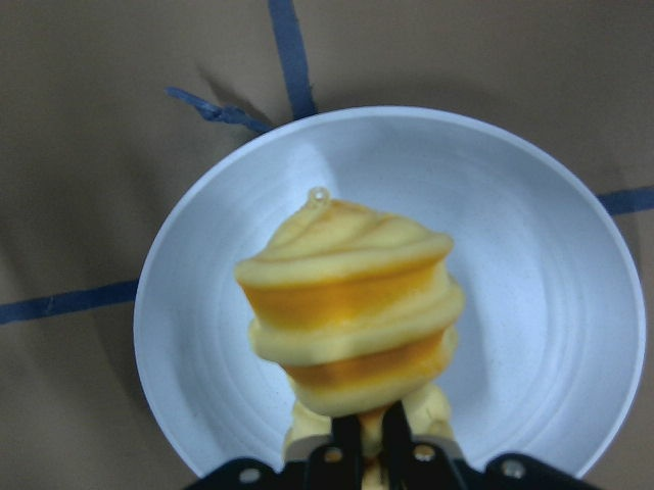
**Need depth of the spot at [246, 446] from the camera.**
226 millimeters

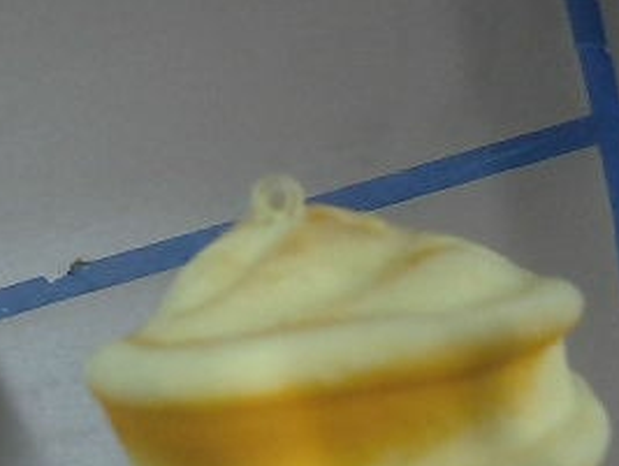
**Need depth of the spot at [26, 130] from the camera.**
345 millimeters

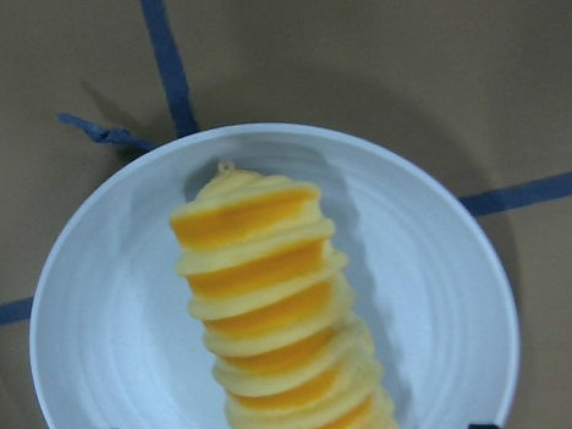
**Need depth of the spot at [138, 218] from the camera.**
237 millimeters

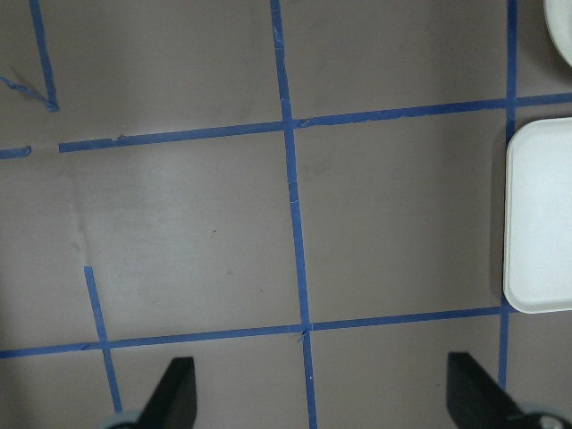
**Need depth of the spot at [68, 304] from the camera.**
494 millimeters

